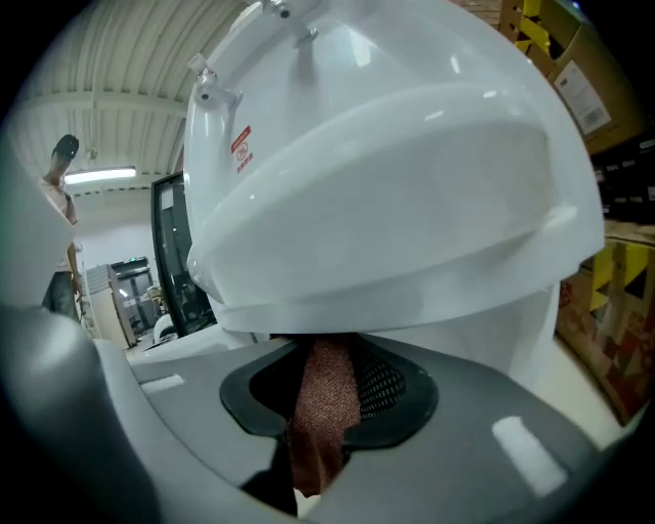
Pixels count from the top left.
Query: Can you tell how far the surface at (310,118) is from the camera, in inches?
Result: 3.3
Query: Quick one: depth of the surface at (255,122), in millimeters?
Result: 102
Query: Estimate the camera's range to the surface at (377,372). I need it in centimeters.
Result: 6.9
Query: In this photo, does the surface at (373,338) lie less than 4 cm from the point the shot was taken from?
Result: No.
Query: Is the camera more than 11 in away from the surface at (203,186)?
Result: No.
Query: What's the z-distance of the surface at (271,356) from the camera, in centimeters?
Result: 6.8
